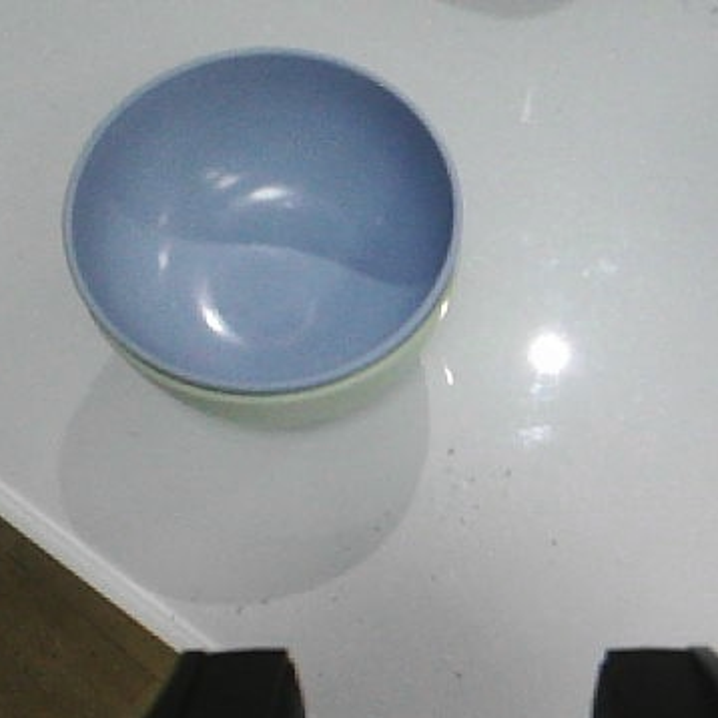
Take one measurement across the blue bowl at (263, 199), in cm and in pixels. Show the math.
Physical size ≈ 13.3 cm
Opposite edges: (65, 224), (458, 224)
Apparent size = 458 - 65 = 393 px
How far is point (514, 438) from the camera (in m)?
0.383
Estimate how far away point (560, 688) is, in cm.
34.1
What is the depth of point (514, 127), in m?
0.454
